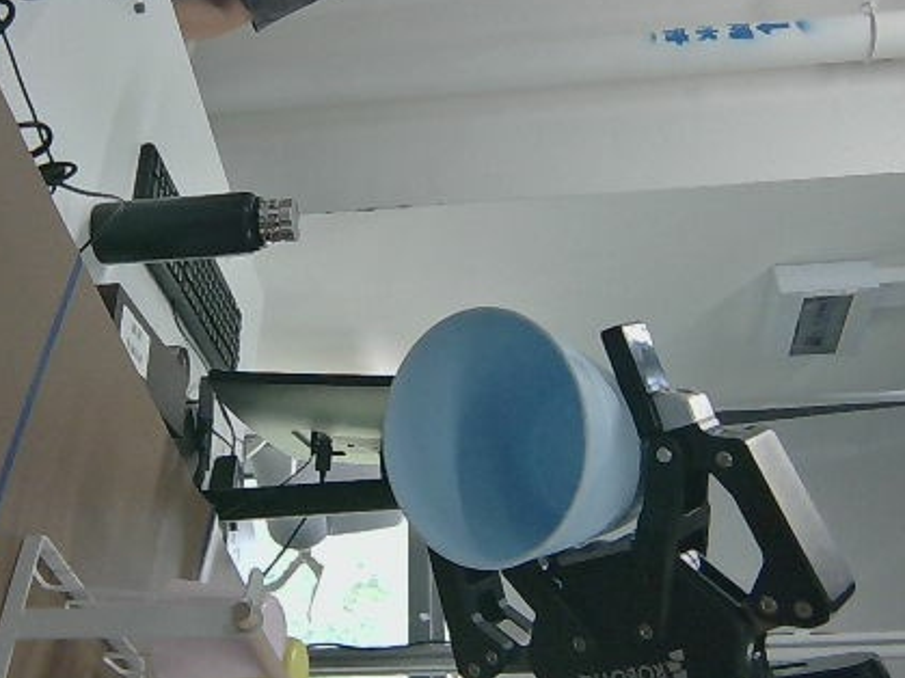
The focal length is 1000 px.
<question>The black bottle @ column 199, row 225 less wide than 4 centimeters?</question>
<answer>no</answer>
